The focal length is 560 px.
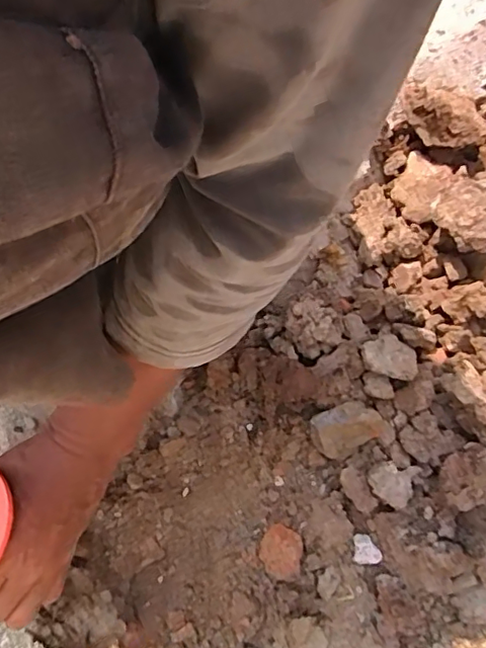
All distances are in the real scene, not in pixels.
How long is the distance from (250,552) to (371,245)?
293 mm

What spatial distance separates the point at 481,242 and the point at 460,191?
0.045 metres

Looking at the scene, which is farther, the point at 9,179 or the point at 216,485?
the point at 216,485

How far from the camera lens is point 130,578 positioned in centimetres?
48.0

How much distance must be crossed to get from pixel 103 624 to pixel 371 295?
34.5 cm

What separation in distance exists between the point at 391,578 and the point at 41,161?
1.607 ft

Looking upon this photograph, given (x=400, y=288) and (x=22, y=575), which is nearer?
(x=22, y=575)

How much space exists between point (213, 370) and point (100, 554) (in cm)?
18.1

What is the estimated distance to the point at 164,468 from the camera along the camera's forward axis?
510 mm

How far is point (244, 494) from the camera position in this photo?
0.516m

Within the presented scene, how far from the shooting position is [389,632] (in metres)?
0.467

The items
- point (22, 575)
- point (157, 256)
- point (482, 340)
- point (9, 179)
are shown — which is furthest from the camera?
point (482, 340)

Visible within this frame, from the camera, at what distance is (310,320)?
50.0 cm

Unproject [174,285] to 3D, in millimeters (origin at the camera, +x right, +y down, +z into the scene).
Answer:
(-34, -19, 277)

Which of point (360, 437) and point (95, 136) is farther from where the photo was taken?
point (360, 437)

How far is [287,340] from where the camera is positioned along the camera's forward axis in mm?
520

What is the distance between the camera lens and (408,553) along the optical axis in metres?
0.472

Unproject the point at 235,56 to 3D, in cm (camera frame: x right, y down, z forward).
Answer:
(-0.2, -8.6, 17.9)

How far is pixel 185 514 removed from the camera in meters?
0.505

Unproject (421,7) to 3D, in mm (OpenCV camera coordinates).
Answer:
(53, -94, 165)

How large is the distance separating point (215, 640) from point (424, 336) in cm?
30.9

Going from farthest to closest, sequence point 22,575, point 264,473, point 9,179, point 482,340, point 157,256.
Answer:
point 264,473 → point 482,340 → point 22,575 → point 157,256 → point 9,179

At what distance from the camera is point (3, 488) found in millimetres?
346
